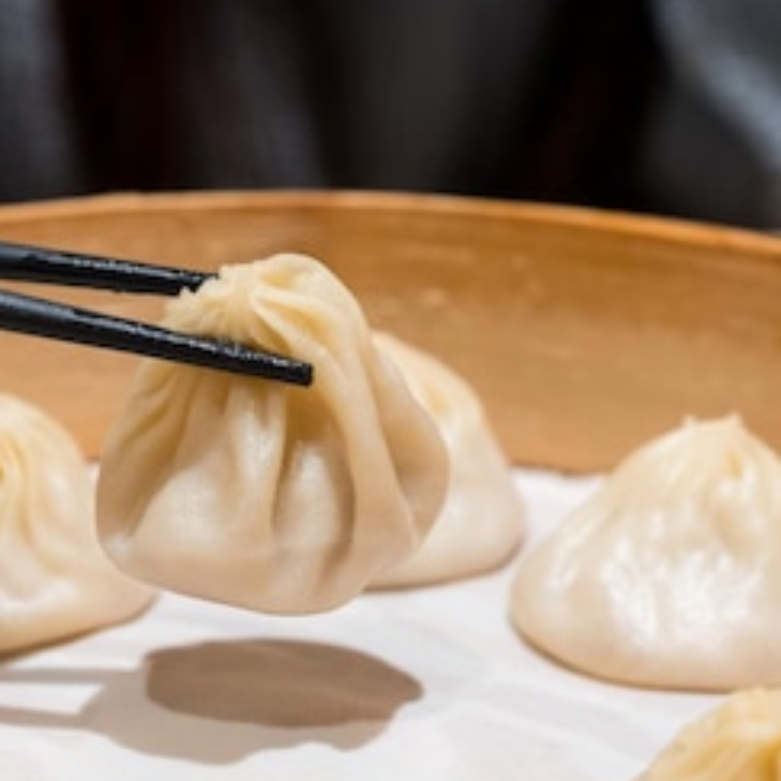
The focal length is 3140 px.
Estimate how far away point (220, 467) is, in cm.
42.7
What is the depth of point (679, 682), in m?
0.45
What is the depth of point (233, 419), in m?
0.43
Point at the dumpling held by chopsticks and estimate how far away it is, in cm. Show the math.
Position in the image: (271, 454)
Opposite edges: (184, 592), (358, 303)
Size in the image = √((358 - 184)² + (592 - 303)²) = 337 px
Real size ≈ 4.6 cm
Depth = focal length · real size / size in the image = 3140 · 4.6 / 337 = 42.9 cm
